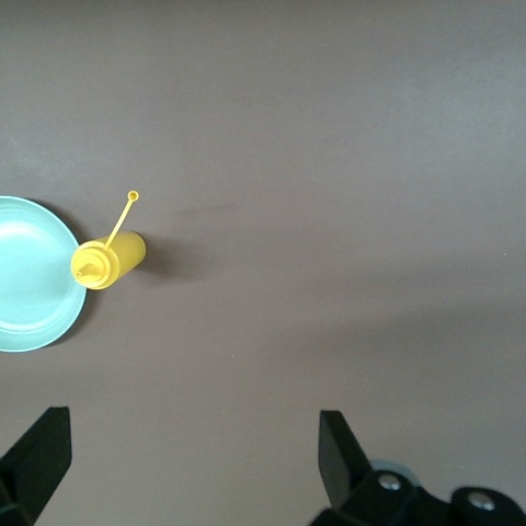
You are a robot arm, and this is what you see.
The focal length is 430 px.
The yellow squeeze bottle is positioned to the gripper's left.
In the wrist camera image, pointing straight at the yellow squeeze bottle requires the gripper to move up.
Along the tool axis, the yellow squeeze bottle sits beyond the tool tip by 24 cm.
